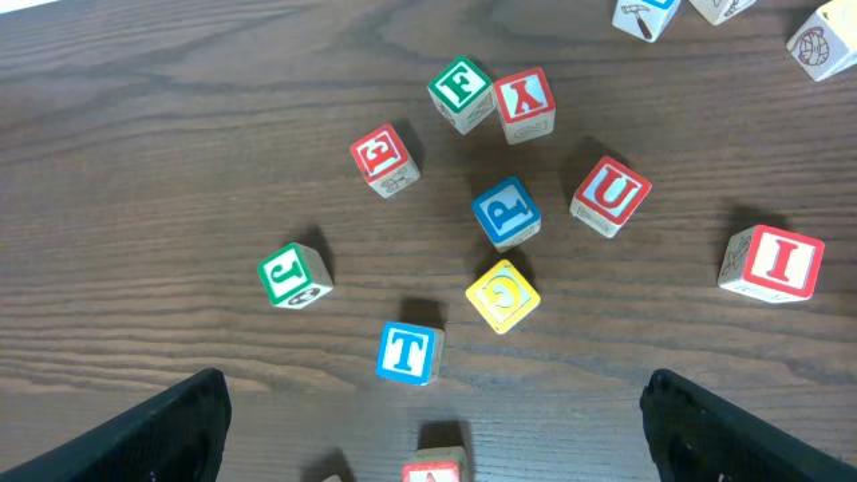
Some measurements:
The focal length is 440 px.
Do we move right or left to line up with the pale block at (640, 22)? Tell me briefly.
Right!
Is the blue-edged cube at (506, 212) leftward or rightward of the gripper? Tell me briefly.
For the blue-edged cube at (506, 212), it's right.
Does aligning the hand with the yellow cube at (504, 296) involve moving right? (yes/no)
Yes
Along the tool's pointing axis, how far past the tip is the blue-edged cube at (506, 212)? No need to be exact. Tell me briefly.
Around 15 centimetres to go.
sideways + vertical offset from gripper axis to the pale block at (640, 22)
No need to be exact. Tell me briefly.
The gripper should go 13 centimetres right and 8 centimetres up.
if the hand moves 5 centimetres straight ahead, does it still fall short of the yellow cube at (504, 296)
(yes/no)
Yes
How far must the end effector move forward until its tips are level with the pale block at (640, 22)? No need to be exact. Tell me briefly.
23 centimetres from the fingertips.
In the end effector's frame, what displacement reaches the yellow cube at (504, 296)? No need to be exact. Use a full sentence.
Move the gripper 4 centimetres right, 6 centimetres down and 13 centimetres forward.
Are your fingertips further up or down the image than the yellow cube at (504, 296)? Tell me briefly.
The fingertips are further down in the image.
